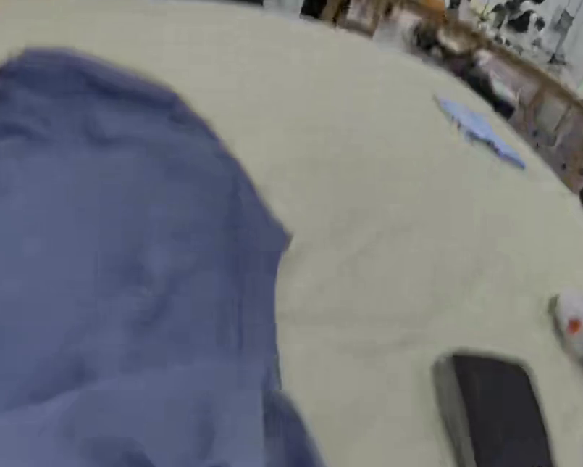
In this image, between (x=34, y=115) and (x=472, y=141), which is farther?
(x=472, y=141)

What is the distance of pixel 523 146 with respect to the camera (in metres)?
0.79

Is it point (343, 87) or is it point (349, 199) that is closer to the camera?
point (349, 199)

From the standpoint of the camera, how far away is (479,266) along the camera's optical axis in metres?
0.33

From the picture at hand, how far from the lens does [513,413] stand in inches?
8.19

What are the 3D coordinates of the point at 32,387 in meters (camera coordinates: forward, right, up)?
(0.138, -0.107, -0.060)

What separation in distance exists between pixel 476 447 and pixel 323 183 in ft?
0.73

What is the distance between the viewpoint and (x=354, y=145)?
16.40 inches

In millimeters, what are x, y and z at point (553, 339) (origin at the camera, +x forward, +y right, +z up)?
(303, 225, -71)

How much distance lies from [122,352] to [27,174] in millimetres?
157

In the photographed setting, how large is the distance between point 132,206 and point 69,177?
0.173ft

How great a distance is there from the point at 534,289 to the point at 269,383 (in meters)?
0.29

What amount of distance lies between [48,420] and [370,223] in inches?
10.09

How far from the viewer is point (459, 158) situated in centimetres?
52.0

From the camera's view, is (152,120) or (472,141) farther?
(472,141)

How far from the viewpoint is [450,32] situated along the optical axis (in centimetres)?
573.4

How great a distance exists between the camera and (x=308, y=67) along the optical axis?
59.3 cm

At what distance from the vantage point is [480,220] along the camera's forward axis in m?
0.40

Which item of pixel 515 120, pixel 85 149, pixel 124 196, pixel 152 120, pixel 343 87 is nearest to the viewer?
pixel 124 196

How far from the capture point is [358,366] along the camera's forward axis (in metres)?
0.21

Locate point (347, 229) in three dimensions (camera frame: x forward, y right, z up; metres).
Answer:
(0.299, 0.040, 0.004)

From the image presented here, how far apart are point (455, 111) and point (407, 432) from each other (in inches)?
25.20

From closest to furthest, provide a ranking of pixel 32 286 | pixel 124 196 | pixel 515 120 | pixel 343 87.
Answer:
pixel 32 286 < pixel 124 196 < pixel 343 87 < pixel 515 120
